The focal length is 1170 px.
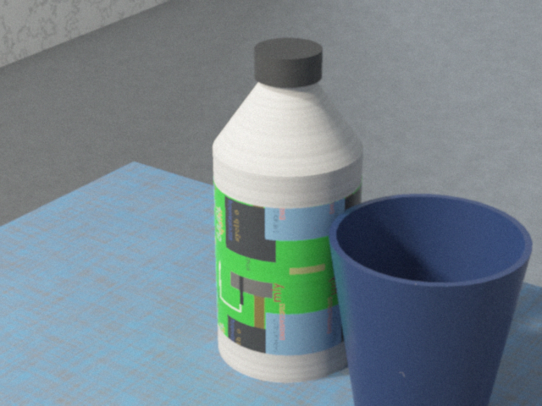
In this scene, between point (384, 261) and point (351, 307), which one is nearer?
point (351, 307)

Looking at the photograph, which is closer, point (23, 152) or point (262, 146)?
point (262, 146)

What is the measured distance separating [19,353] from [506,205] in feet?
7.682

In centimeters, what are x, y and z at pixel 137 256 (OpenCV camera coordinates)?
(-7.5, 3.0, 65.9)

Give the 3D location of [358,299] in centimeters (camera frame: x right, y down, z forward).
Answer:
(3.6, 4.0, 47.9)

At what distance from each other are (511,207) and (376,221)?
91.80 inches

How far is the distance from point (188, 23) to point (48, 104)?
0.878m

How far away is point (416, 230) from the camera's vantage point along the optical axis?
1.756 ft

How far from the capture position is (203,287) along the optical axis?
62.8 cm

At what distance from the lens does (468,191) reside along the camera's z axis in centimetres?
288.2

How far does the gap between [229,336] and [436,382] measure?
0.111 meters

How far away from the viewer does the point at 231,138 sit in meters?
0.517

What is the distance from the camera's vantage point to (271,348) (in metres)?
0.540

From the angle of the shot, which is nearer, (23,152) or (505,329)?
(505,329)

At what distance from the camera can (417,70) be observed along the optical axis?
3691 mm

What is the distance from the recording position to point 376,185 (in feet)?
9.564

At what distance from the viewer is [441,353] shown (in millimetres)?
476
